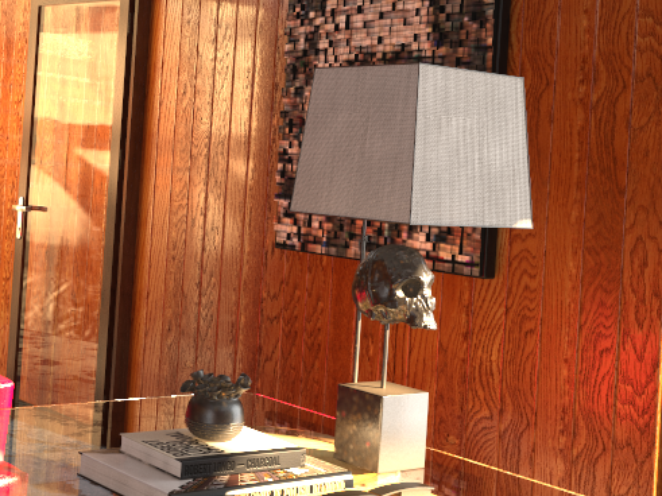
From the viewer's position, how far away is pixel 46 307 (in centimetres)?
505

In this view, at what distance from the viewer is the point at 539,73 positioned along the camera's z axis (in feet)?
10.7

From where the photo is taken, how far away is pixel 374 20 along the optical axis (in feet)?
12.0

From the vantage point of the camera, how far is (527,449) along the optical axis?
3310 mm

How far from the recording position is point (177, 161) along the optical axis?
4552mm

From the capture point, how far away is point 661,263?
3.01 meters

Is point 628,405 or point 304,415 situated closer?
point 304,415

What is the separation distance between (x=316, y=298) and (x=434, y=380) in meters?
0.56

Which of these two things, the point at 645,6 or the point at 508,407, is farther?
the point at 508,407

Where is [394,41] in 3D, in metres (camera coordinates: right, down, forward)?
(0.19, -0.62, 3.59)

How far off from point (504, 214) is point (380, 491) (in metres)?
0.56

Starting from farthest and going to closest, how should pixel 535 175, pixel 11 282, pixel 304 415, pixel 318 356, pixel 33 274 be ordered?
pixel 11 282 > pixel 33 274 > pixel 318 356 > pixel 535 175 > pixel 304 415

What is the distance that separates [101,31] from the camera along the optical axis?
15.9ft

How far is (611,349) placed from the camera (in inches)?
123

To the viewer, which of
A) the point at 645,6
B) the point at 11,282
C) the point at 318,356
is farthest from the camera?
the point at 11,282

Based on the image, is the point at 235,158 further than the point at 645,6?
Yes

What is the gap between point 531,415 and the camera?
330 centimetres

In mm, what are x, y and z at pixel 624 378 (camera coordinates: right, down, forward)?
(718, 315, 3086)

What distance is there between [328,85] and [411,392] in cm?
59

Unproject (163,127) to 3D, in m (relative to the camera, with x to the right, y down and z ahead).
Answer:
(-0.65, -0.47, 4.62)

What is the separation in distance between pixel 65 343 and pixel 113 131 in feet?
3.03

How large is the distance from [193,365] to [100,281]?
2.13 ft

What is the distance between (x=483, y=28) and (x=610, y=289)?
0.78 metres
